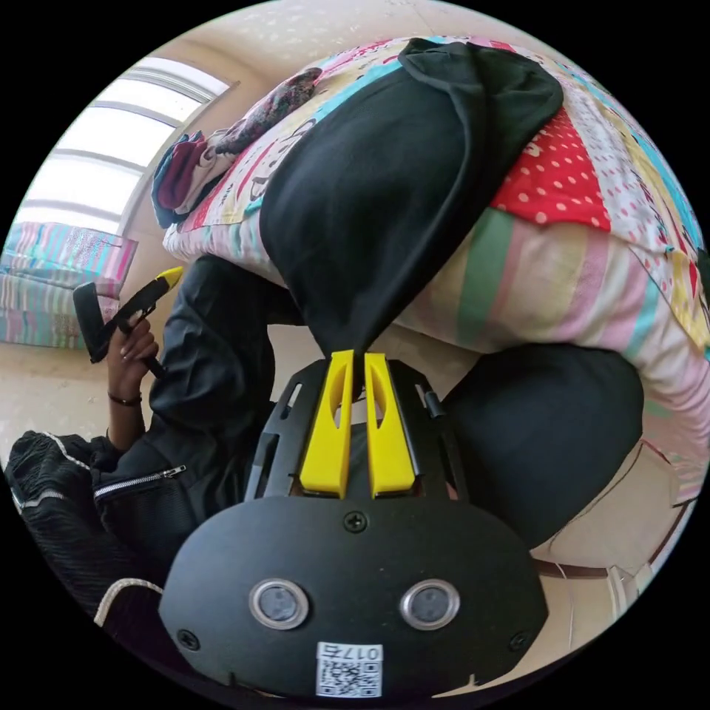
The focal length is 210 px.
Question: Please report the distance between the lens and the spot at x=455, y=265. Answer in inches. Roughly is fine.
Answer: 5 inches.

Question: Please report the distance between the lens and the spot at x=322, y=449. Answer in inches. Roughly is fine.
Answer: 3 inches.

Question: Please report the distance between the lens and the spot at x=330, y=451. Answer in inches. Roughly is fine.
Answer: 3 inches.

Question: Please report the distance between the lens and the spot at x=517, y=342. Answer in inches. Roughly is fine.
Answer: 6 inches.

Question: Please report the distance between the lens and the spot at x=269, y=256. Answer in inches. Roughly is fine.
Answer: 9 inches.

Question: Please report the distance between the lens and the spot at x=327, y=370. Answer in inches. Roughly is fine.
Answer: 4 inches.

